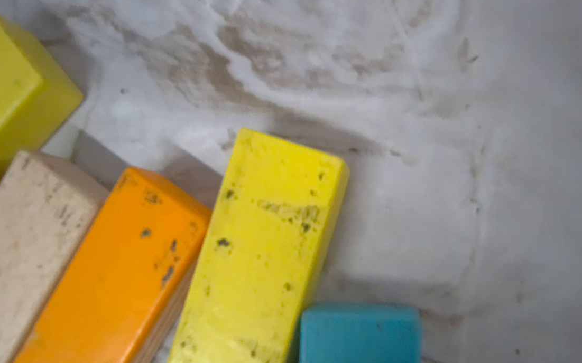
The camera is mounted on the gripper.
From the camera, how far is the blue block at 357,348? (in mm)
78 mm.
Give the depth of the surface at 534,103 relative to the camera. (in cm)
Estimated at 9.0 cm.
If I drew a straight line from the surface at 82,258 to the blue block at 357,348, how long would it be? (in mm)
That's roughly 77 mm.
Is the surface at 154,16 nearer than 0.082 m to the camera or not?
no
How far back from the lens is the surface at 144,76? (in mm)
Looks like 127 mm.
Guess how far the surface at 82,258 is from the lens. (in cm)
Looks like 10.6 cm.
